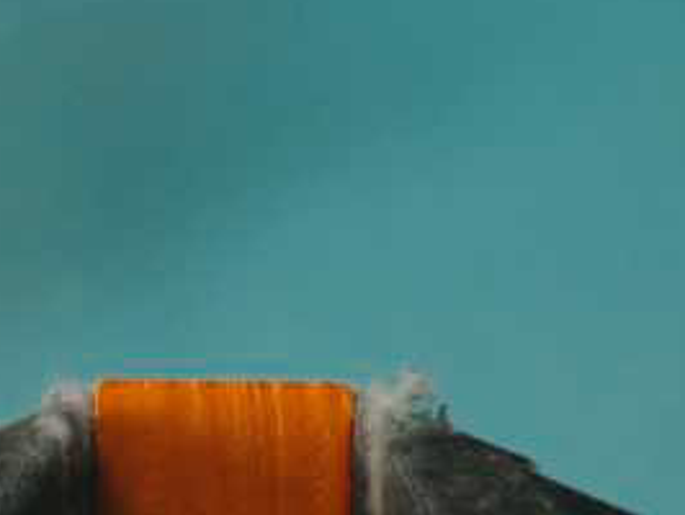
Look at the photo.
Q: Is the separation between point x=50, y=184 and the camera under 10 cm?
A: no
